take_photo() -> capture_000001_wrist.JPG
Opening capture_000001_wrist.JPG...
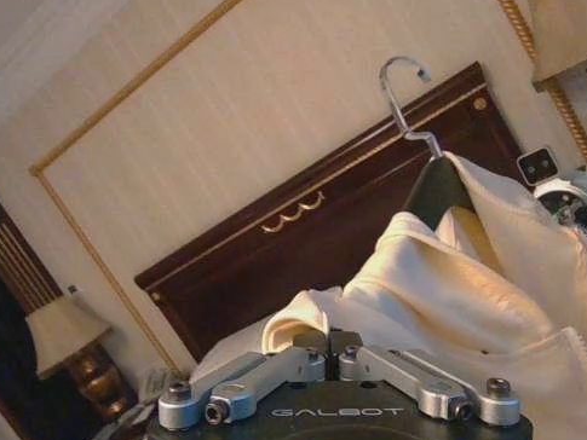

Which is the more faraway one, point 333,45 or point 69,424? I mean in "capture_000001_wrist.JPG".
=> point 69,424
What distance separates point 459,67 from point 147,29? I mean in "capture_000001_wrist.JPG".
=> 141 centimetres
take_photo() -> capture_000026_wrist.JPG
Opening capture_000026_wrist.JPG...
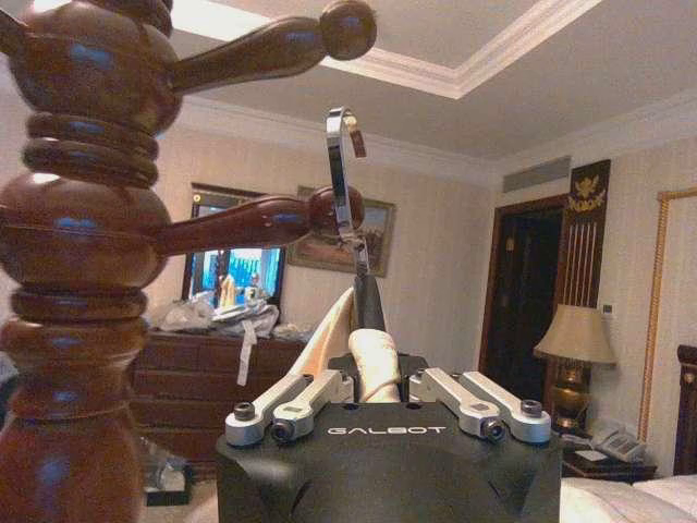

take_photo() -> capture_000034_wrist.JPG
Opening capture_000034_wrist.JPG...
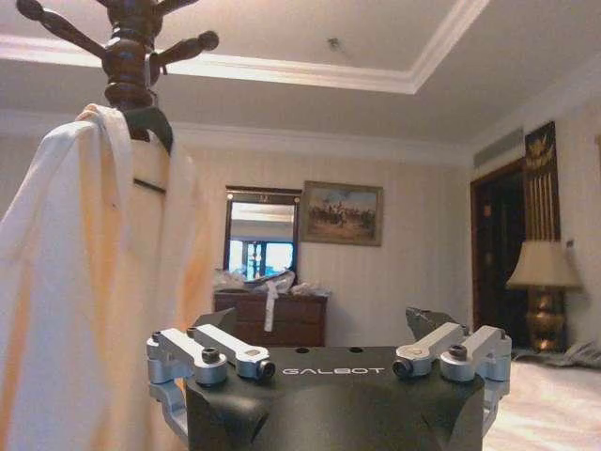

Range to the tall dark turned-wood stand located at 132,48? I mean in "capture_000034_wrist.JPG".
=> 61 centimetres
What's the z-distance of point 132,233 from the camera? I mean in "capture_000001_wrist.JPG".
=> 257 centimetres
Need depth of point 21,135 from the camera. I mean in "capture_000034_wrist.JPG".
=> 358 centimetres
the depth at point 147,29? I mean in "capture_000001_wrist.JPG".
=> 224 centimetres
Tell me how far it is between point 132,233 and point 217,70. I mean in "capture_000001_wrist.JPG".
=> 99 centimetres
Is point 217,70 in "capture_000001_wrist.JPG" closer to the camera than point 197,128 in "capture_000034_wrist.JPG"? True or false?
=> true
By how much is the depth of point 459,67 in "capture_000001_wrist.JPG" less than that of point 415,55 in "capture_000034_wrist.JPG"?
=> 78 centimetres
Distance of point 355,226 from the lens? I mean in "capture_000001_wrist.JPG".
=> 215 centimetres
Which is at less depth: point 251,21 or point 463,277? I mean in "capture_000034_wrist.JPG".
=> point 251,21
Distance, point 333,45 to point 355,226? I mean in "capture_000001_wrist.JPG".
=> 78 centimetres
